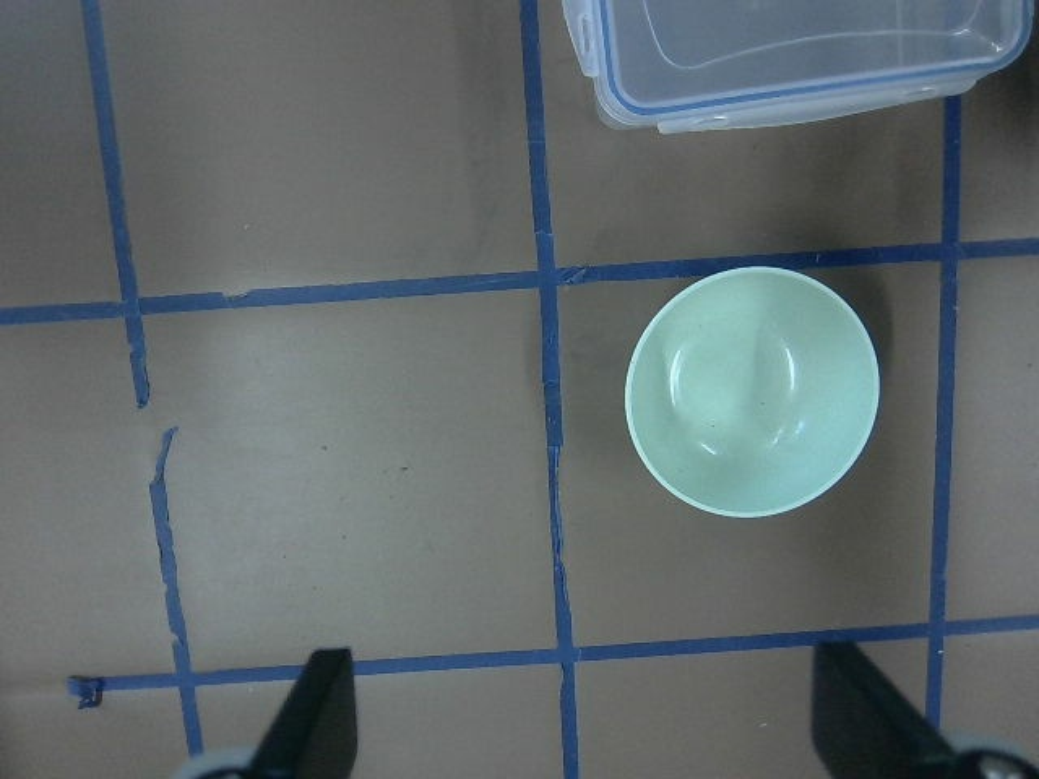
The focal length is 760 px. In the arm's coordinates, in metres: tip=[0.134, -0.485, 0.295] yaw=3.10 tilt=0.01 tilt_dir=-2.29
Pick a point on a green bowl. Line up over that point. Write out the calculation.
Green bowl: at (752, 390)
Where the gripper would land: (540, 434)
Offset right in the picture ~ 0.126 m
Offset up in the picture ~ 0.025 m
Picture right, in the arm's axes = (cos(yaw), sin(yaw)) = (cos(3.10), sin(3.10)) = (-0.999, 0.042)
Picture up, in the arm's axes = (-sin(yaw), cos(yaw)) = (-0.042, -0.999)
Move = offset right * picture right + offset up * picture up = 0.126 * (-0.999, 0.042) + 0.025 * (-0.042, -0.999) = (-0.127, -0.020) m
New position = tip + move = (0.134, -0.485) + (-0.127, -0.020) = (0.007, -0.505) m
Distance to move = sqrt((-0.127)**2 + (-0.020)**2) = 0.129 m
Lined up to begin with (within 0.02 m)? 0.129 >= 0.02, so no
